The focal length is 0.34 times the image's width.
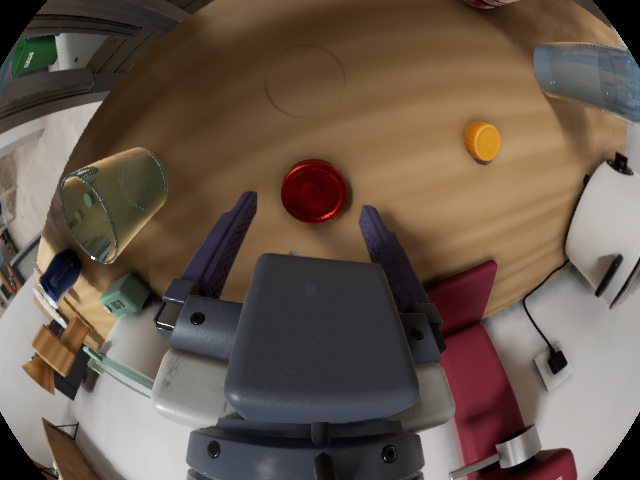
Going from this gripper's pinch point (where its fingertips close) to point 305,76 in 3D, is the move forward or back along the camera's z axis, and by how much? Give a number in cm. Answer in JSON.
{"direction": "back", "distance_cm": 2.4}

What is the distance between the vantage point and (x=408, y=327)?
0.206ft

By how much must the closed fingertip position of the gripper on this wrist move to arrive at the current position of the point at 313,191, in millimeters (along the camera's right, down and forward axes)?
(2, -17, 21)

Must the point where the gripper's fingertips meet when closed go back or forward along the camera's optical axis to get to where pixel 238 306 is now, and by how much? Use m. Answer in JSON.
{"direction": "back", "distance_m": 0.106}

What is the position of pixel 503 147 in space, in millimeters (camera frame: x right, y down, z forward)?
(204, -103, 168)

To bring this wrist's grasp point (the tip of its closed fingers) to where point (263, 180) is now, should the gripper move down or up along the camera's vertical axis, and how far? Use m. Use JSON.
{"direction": "up", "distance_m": 0.030}

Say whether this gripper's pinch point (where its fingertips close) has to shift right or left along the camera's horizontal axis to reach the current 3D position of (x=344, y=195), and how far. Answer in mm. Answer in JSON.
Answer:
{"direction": "right", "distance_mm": 30}

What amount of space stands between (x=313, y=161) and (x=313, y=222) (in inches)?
2.25

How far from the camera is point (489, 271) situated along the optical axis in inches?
9.71

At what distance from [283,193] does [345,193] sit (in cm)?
5.4

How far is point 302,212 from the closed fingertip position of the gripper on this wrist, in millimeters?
34

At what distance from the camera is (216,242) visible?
9.9cm

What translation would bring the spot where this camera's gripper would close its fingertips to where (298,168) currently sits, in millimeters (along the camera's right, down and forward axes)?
(-10, -34, 8)

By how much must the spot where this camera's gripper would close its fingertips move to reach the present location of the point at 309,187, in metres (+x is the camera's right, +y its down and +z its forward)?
(-0.001, -0.020, 0.019)

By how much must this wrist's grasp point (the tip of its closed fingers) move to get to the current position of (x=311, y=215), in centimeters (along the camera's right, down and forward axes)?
(0.0, 0.3, 3.5)

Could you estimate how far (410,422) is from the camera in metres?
0.037

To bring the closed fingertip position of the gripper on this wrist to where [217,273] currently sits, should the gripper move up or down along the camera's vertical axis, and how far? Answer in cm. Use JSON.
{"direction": "down", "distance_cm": 4.0}

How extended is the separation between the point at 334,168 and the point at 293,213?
0.055m

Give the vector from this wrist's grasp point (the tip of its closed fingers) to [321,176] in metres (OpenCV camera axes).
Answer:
(0.009, -0.029, 0.014)

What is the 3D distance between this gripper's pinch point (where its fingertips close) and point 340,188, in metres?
0.038
